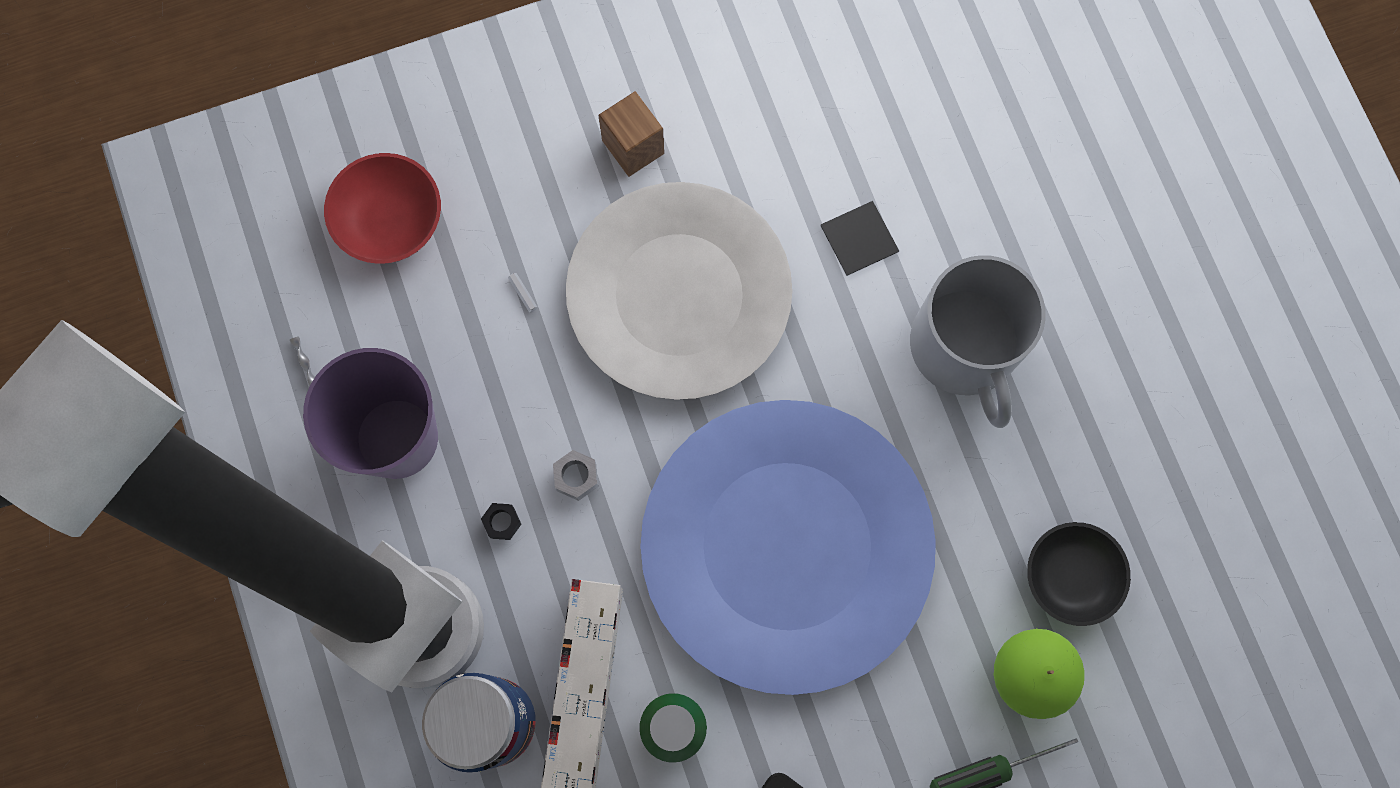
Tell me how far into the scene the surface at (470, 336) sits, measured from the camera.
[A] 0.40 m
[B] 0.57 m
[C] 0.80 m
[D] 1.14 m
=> D
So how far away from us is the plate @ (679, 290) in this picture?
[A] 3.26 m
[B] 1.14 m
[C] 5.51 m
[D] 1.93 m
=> B
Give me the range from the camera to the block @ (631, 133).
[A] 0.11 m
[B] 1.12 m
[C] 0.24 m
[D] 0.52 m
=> B
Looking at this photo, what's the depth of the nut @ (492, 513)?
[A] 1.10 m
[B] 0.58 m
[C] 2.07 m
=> A
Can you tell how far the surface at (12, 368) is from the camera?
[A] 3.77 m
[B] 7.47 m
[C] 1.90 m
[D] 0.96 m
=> C
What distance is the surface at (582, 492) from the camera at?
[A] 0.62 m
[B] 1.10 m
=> B
